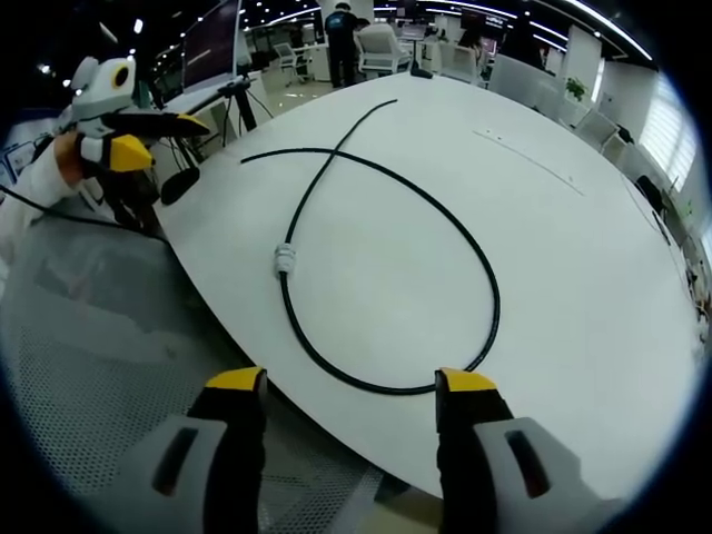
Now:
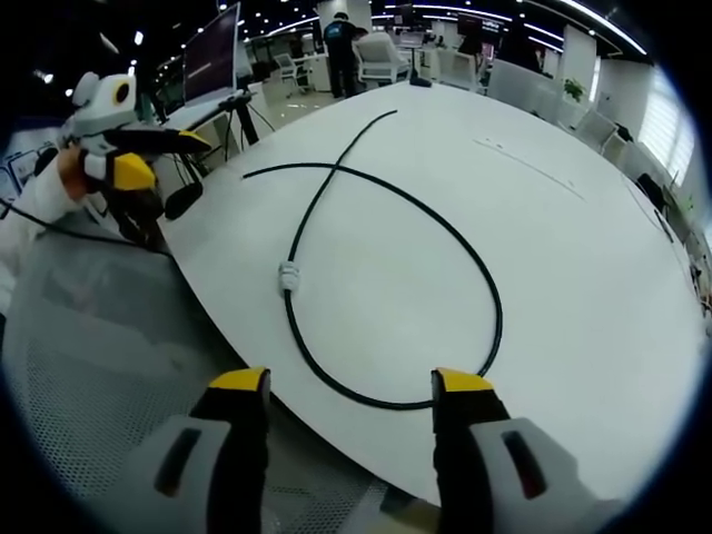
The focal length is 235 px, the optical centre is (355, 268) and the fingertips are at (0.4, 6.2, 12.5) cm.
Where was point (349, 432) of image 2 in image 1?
[346, 418]
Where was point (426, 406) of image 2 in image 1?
[426, 392]
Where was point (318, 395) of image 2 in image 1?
[314, 379]
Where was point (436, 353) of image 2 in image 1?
[433, 339]
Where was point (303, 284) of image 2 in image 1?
[299, 266]
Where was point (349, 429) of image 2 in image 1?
[346, 416]
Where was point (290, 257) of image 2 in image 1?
[287, 239]
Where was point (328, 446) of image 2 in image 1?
[324, 433]
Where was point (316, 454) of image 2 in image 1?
[312, 441]
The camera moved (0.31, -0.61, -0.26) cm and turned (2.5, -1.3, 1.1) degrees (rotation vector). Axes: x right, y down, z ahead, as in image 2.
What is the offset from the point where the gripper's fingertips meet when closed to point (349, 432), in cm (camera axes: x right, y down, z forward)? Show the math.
Same point in image 1: (346, 418)
Lens distortion: too large to triangulate
Estimated depth ≈ 16.0 cm
Right of the camera ≈ -0.4 cm
Down from the camera ≈ 13.5 cm
From the fingertips = (right, down, depth) − fingertips = (-0.4, 13.5, 16.0) − (0.4, 6.2, 12.5) = (-0.8, 7.3, 3.5) cm
Between the fingers? no
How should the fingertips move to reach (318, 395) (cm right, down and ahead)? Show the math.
Same point in image 1: (314, 379)
Lens distortion: too large to triangulate
Estimated depth ≈ 18.1 cm
Right of the camera ≈ -3.2 cm
Down from the camera ≈ 11.0 cm
From the fingertips = (right, down, depth) − fingertips = (-3.2, 11.0, 18.1) − (0.4, 6.2, 12.5) = (-3.6, 4.8, 5.6) cm
Between the fingers? no
